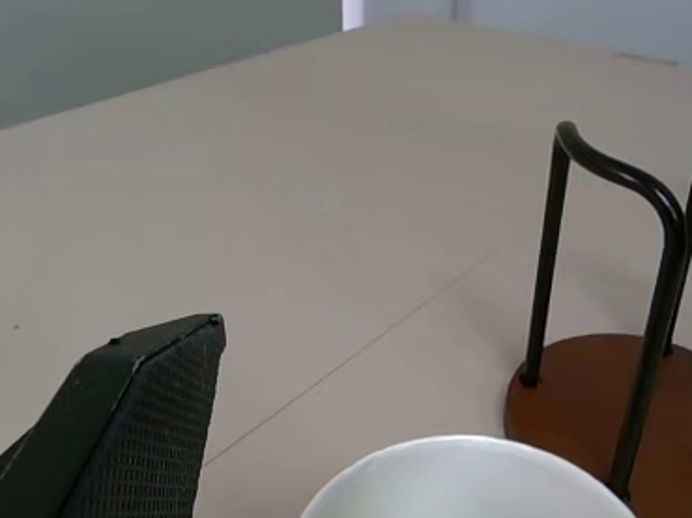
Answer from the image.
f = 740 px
Operator: How far is the spot at <408, 324> from me, looking through this camera?
[1] 17 centimeters
[2] 35 centimeters
Robot: [2]
Operator: Let me know whether the spot at <27, 494> is farther from the camera than 3 centimeters.
[1] Yes
[2] No
Robot: [1]
Operator: What is the distance between the camera and the spot at <129, 348>?
[1] 5 centimeters
[2] 8 centimeters
[3] 3 centimeters
[4] 2 centimeters
Robot: [2]
Operator: Measure the spot at <129, 348> to the spot at <317, 242>, straight line.
[1] 17 centimeters
[2] 8 centimeters
[3] 34 centimeters
Robot: [3]
Operator: Which one is closer to the lens, the spot at <317, 242> or the spot at <105, 350>, in this image?
[1] the spot at <105, 350>
[2] the spot at <317, 242>
Robot: [1]
Operator: Is it the spot at <320, 365> or the spot at <324, 167> that's farther from the camera?
[1] the spot at <320, 365>
[2] the spot at <324, 167>
Robot: [2]
